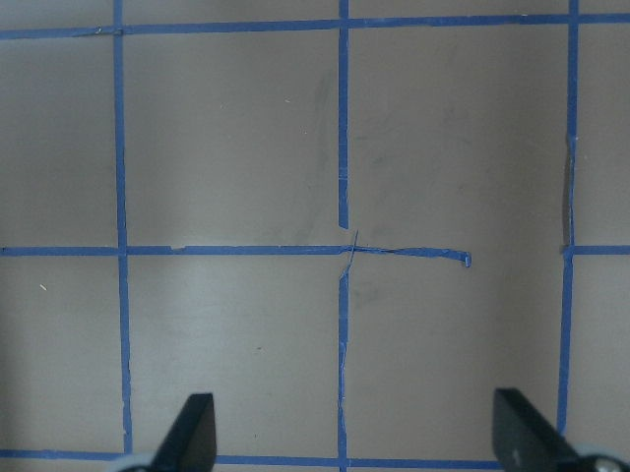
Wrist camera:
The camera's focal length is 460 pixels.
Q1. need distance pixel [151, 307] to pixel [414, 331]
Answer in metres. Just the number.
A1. 0.293

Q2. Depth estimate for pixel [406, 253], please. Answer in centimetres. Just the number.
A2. 49.2

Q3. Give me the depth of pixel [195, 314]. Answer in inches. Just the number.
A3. 20.0

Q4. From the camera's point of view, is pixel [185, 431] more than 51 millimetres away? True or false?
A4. true

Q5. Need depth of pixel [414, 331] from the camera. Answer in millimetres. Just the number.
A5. 497

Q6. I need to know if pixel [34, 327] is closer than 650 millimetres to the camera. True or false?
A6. true

